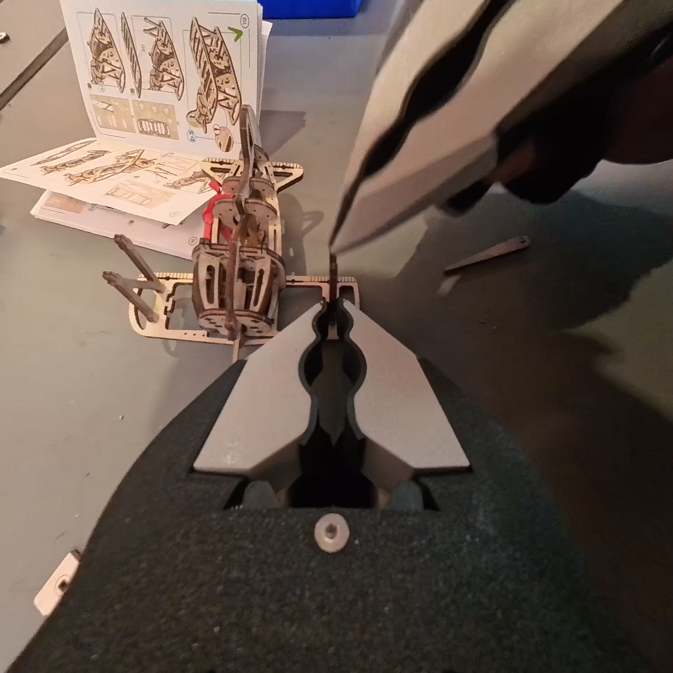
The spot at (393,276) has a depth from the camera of 17.5cm.
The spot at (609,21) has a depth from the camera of 6.9cm.
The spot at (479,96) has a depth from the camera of 8.5cm.
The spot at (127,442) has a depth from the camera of 15.9cm.
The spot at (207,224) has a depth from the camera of 15.2cm.
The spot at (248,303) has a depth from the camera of 14.3cm.
